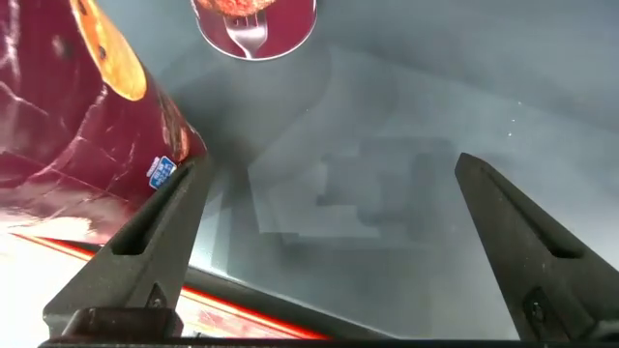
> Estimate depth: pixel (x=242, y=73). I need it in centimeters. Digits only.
17.2
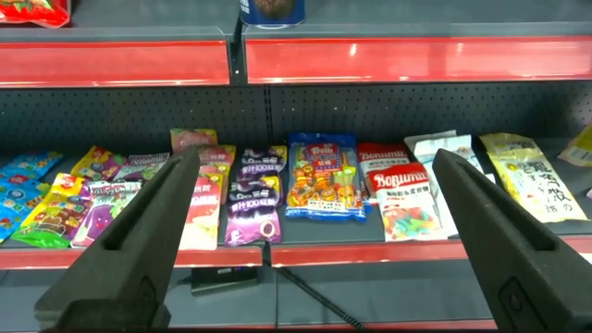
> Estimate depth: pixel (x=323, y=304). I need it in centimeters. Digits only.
87.3
